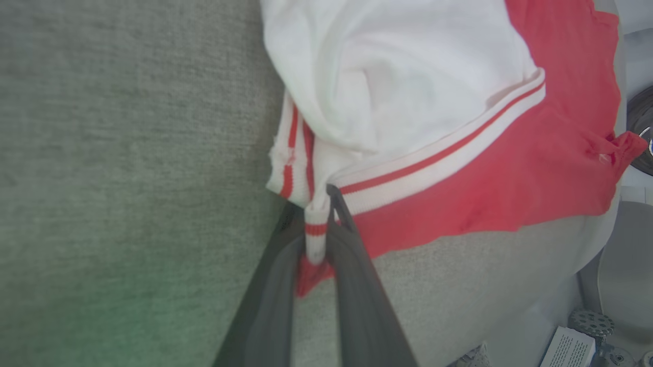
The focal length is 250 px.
Operator: Tell me how much more distant the spot at pixel column 527, row 140 is than the spot at pixel column 69, row 48.
Robot: The spot at pixel column 527, row 140 is farther by 108mm.
Operator: distance from camera to the spot at pixel column 483, row 294?
Robot: I'd estimate 191mm.
Operator: which of the spot at pixel column 161, row 24 and the spot at pixel column 500, row 193 does the camera see from farther away
Robot: The more distant is the spot at pixel column 500, row 193.
Operator: Range to the spot at pixel column 65, row 293?
Robot: Roughly 67mm.
